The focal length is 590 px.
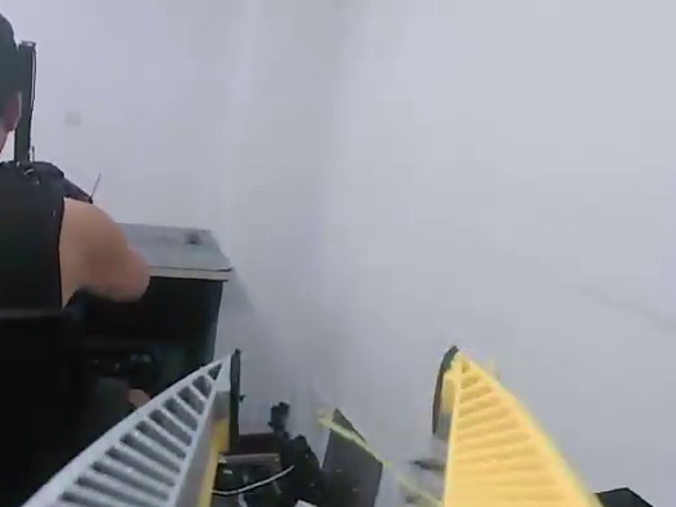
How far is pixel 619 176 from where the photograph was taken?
2.752 feet

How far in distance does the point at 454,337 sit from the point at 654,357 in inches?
15.78

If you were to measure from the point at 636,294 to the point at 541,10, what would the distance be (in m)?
0.489

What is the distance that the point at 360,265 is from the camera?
1464mm

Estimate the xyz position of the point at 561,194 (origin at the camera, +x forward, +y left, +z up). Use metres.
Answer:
(0.925, -0.341, 0.091)

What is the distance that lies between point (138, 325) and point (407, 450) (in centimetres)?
91.8

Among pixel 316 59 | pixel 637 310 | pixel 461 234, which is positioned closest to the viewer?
pixel 637 310

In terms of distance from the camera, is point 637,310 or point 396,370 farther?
point 396,370

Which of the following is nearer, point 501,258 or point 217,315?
point 501,258

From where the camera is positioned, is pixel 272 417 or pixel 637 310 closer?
pixel 637 310

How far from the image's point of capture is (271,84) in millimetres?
1723

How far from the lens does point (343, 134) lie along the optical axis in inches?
61.44

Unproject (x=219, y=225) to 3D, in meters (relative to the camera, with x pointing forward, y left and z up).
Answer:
(1.836, 0.374, 0.090)

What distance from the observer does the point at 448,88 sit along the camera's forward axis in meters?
1.194

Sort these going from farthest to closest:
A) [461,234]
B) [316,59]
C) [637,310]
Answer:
[316,59]
[461,234]
[637,310]

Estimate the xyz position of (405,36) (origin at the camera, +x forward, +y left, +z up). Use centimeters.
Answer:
(133.4, -15.0, 48.5)

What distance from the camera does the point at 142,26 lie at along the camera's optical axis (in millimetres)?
1701

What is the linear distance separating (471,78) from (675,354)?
61.1 centimetres

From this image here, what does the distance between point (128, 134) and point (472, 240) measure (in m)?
1.152

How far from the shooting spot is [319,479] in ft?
5.361

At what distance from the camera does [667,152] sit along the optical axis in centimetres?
78.2

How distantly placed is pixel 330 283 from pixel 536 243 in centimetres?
72.4

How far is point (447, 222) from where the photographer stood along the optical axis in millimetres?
1172
